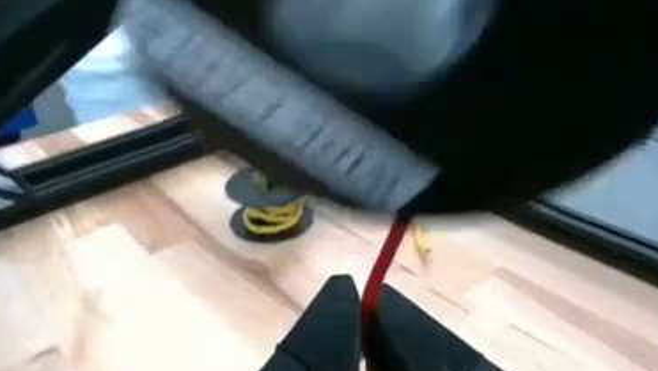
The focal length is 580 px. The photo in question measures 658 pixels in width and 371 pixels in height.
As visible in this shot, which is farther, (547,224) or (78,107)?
(78,107)

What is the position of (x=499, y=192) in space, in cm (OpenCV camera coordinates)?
(2.0, 0.1, 7.0)

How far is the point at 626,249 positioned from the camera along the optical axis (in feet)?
1.259

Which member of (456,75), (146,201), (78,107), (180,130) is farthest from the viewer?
(78,107)

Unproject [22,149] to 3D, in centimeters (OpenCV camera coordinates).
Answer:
(-32.7, -3.8, 60.0)

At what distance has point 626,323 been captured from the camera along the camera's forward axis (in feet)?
1.137

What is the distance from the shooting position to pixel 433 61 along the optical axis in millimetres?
66

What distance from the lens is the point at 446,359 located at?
0.074 meters

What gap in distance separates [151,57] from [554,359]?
31.5cm

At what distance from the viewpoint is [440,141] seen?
68 millimetres

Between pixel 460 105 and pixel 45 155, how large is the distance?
0.601 meters

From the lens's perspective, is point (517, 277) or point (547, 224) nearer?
point (517, 277)

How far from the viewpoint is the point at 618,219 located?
72.51 inches

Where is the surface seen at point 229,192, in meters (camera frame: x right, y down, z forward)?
(-0.077, 0.006, 0.443)

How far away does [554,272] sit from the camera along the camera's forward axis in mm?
394

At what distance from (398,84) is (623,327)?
339mm

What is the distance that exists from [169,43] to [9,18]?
0.043m

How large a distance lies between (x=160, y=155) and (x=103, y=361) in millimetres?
256

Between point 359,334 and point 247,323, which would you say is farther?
point 247,323

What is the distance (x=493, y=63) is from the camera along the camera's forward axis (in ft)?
0.203

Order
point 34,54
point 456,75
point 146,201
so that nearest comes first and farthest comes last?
point 456,75, point 34,54, point 146,201

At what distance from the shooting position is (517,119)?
0.211ft
